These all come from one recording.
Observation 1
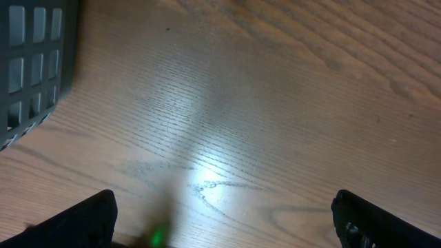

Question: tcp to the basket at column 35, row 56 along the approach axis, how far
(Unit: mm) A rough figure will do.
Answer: 113

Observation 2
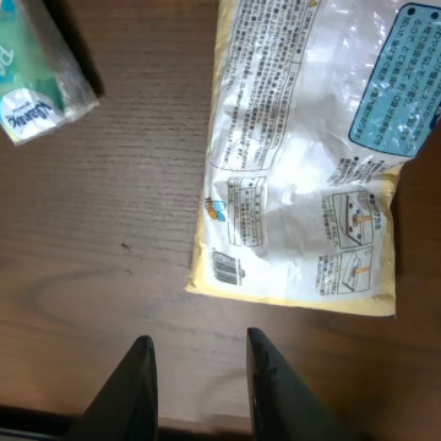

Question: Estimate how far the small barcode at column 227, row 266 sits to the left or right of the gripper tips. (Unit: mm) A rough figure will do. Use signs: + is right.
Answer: 22

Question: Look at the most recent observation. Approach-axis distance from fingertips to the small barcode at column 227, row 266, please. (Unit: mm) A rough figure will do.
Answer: 129

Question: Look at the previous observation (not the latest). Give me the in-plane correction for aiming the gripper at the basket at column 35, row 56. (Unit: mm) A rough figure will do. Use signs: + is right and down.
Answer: [-150, -43]

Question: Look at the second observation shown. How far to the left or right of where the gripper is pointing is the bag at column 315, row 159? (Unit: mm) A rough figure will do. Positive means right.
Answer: 60

